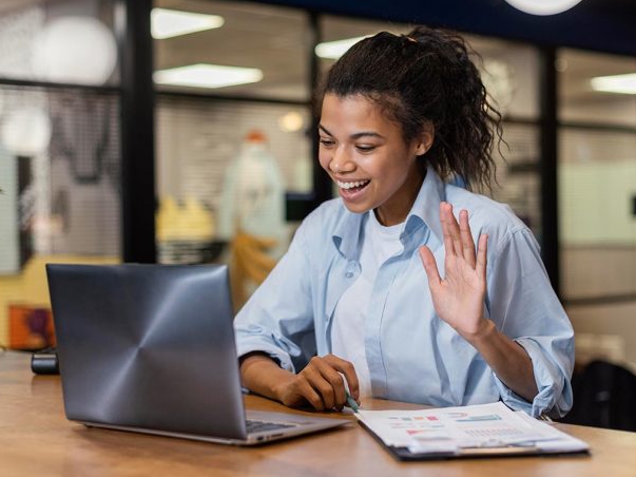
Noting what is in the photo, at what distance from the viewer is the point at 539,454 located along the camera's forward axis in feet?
4.71

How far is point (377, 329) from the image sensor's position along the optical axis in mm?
2172

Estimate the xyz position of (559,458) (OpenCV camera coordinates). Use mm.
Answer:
(329, 300, 1422)

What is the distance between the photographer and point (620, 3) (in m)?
6.67

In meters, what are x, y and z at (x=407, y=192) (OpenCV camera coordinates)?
(0.19, -0.10, 2.26)

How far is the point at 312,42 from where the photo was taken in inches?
217

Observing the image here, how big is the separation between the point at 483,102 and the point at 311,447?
3.53 ft

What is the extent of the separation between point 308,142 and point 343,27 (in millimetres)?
670

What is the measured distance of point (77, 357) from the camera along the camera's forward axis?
5.46 feet

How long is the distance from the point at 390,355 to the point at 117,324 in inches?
29.0

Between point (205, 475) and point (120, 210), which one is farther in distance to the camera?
point (120, 210)

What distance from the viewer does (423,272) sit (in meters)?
2.13

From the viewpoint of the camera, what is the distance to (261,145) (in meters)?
5.36

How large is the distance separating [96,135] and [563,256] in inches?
128

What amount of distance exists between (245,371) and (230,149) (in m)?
3.21

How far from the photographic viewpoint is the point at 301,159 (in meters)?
5.50

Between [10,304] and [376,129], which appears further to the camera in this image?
[10,304]

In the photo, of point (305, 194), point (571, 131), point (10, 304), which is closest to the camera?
point (10, 304)

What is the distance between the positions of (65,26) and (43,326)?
4.45 feet

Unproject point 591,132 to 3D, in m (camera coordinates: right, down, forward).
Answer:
(1.79, -0.70, 6.85)

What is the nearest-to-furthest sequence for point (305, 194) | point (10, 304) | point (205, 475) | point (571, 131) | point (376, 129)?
point (205, 475)
point (376, 129)
point (10, 304)
point (305, 194)
point (571, 131)

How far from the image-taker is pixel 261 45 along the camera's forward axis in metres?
5.34
